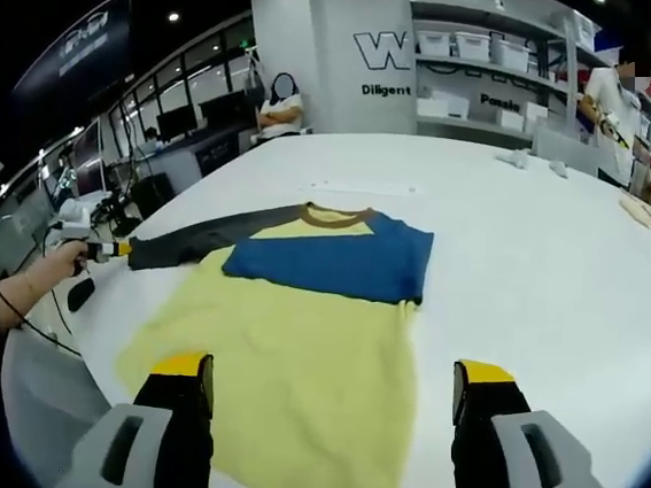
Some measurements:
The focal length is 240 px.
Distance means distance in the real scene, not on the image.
As the crow flies, the point at (184, 361) to the point at (214, 293) is 9.6in.
The camera is separated from the point at (214, 293) by 12.3in.
The photo places the point at (252, 421) at a depth of 6.8in.
From the look of it, the point at (248, 69) is 80.6in from the camera.
The distance between the lens and the point at (184, 361) is 3.4in.
